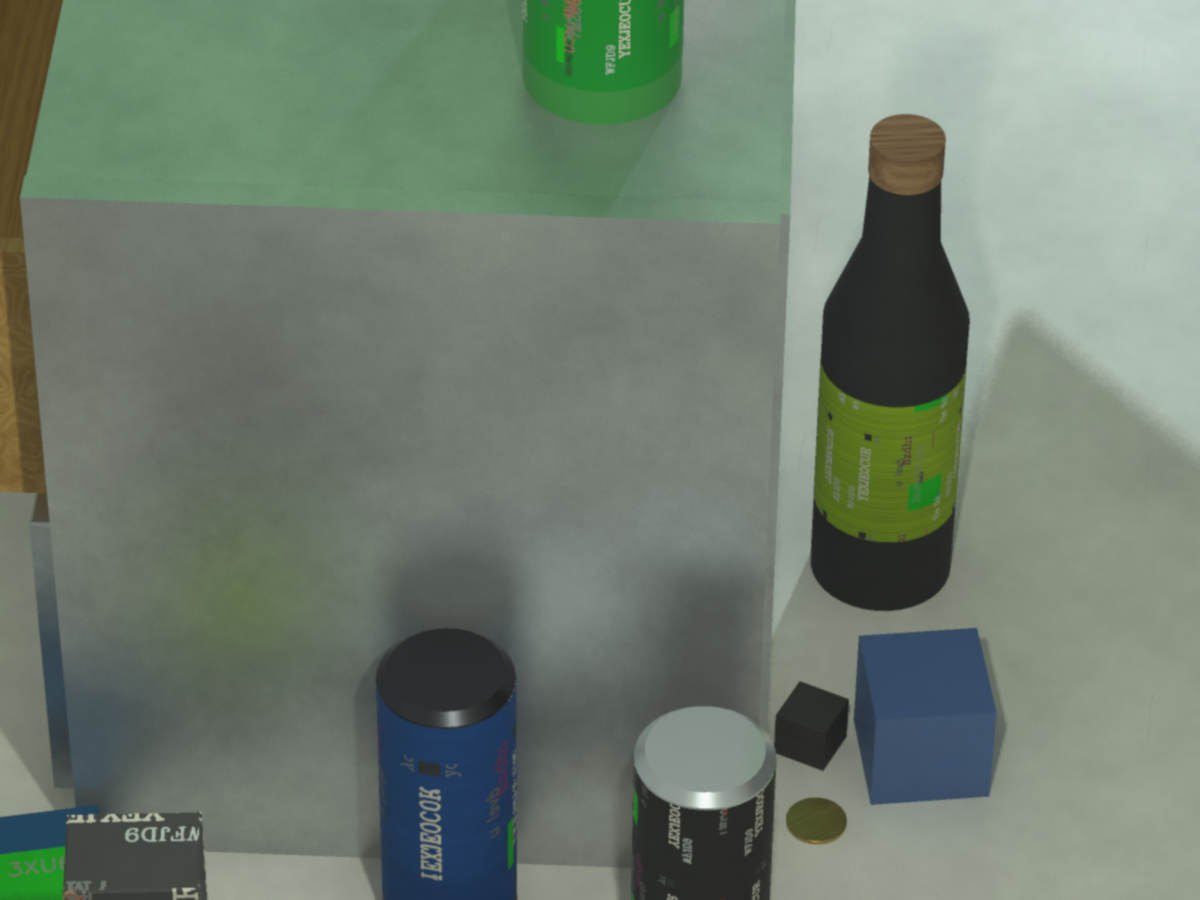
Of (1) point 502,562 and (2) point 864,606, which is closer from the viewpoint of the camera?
(1) point 502,562

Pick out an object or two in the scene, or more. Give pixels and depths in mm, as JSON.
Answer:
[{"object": "cube", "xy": [924, 716], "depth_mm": 1954}, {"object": "coin", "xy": [816, 820], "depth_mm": 1975}]

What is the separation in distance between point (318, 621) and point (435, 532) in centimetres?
6.7

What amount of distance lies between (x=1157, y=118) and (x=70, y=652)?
67.7cm

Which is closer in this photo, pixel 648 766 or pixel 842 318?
pixel 648 766

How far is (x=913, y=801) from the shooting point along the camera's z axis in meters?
1.986

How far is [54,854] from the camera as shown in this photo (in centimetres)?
192.1

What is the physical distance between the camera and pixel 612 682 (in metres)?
1.888

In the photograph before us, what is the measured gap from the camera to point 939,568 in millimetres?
2068

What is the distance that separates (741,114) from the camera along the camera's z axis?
1.779 m

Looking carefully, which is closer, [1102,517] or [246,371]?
[246,371]

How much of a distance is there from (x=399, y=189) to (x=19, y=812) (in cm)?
37.1

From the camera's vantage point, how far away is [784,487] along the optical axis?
6.974ft

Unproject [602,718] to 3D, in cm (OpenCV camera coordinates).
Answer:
(0.1, 10.4, 190.2)

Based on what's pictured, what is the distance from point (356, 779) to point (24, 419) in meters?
0.207

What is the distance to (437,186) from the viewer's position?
1.747m

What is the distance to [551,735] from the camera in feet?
6.264

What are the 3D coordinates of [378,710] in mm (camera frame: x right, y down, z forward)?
(-84, 99, 1854)
